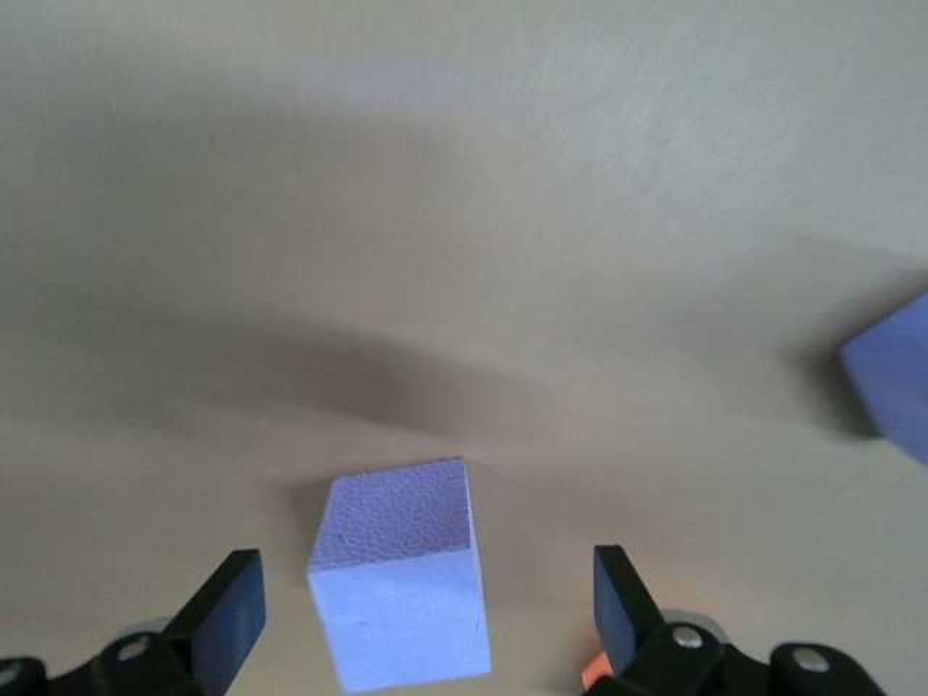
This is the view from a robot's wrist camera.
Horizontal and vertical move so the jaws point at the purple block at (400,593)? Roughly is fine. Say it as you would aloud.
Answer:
left zero inches, down one inch
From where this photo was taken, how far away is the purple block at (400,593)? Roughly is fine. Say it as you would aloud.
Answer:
seven inches
